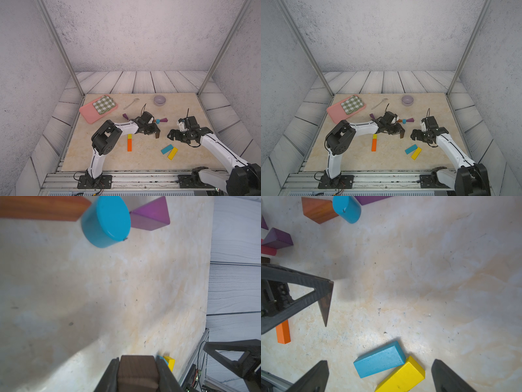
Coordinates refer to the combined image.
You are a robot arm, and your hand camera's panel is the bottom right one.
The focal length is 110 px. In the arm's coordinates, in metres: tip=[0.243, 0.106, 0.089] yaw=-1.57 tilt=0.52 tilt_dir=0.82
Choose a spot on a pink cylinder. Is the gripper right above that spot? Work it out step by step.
Pink cylinder: pixel (261, 246)
Spot straight below the gripper: (401, 330)
Offset right in the image ~ -0.300 m
Offset up in the image ~ 0.140 m
Image right, in the arm's axes = (cos(yaw), sin(yaw)) = (cos(-1.57), sin(-1.57)) = (0.001, -1.000)
Image up, in the arm's axes = (-sin(yaw), cos(yaw)) = (1.000, 0.001)
Move = offset right * image right + offset up * image up = -0.300 * (0.001, -1.000) + 0.140 * (1.000, 0.001) = (0.140, 0.300) m
Target = tip + move = (0.243, 0.106) + (0.140, 0.300) = (0.383, 0.406) m
Distance to move = sqrt(0.140**2 + 0.300**2) = 0.331 m
Lined up (within 0.02 m)? 0.331 >= 0.02, so no
